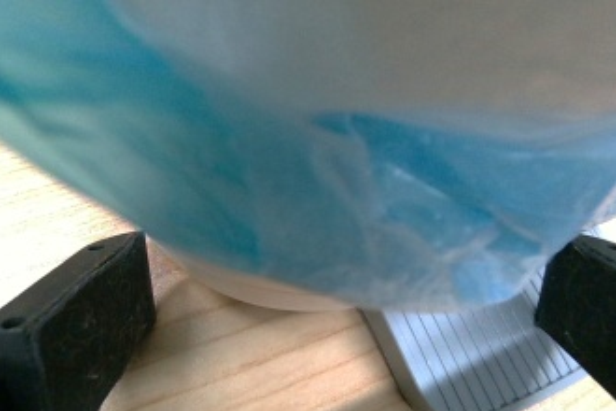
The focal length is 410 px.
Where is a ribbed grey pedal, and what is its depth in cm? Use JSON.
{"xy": [476, 372], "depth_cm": 9.4}
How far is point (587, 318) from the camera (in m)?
0.077
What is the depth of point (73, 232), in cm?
10.6
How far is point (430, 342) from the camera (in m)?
0.096
